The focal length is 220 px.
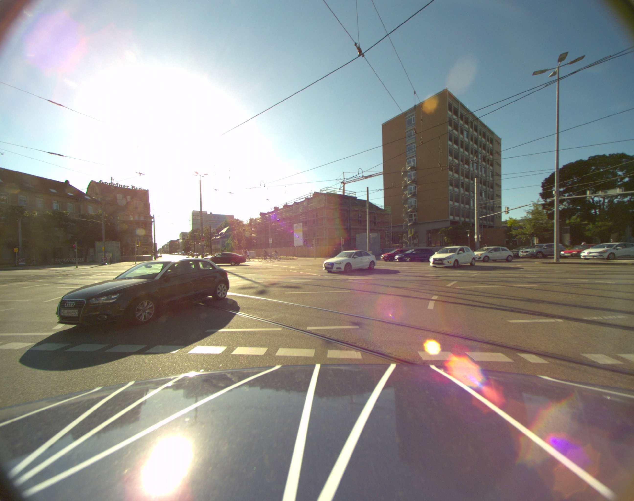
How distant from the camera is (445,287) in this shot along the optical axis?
29.3 ft

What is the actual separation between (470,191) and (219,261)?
66373 millimetres

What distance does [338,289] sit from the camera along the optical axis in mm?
9197

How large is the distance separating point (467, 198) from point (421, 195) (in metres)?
13.3

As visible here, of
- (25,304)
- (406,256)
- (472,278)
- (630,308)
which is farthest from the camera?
(406,256)

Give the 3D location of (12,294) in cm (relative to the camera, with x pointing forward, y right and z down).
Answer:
(1007, -1384, 188)

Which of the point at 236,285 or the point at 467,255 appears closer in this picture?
the point at 236,285

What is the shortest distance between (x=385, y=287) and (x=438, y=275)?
5.15 m

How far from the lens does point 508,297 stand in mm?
7183

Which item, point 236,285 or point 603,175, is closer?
point 236,285

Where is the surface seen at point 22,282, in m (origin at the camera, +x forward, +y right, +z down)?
(15.02, -19.97, 1.96)

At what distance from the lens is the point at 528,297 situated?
6917 mm

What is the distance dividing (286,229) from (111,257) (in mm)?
36718

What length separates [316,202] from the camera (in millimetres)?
48576

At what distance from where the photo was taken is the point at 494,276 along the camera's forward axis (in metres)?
11.9

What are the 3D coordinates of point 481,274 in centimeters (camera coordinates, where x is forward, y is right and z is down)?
(1237, 910, 121)

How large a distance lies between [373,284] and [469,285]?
13.0 ft

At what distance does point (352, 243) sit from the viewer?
49.2 m

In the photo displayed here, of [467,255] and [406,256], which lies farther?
[406,256]

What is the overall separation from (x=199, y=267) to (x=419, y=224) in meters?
60.5

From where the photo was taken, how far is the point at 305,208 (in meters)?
49.9

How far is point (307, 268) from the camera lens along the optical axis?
19.2 meters

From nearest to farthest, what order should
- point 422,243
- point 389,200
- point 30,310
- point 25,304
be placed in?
point 30,310 → point 25,304 → point 422,243 → point 389,200
